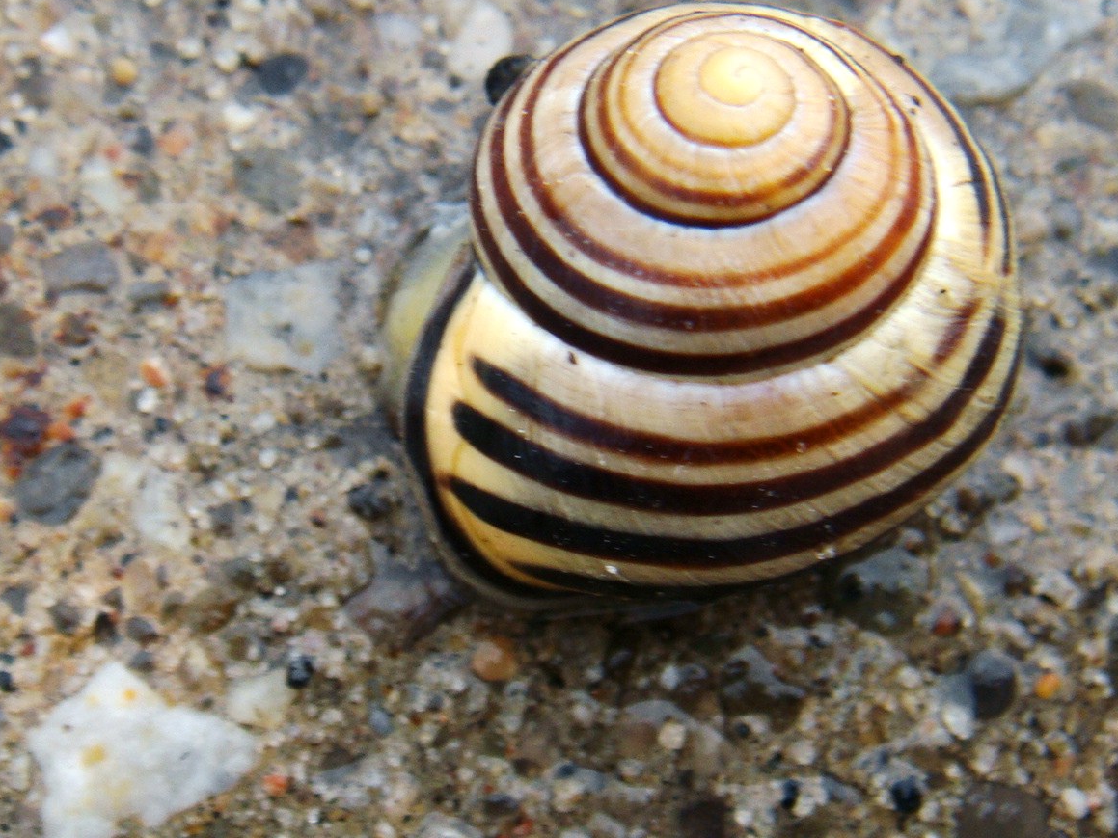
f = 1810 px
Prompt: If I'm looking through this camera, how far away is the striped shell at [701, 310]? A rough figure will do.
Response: 2in

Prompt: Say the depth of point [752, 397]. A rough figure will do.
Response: 2in

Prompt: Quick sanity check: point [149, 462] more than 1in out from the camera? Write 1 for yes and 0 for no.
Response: 1

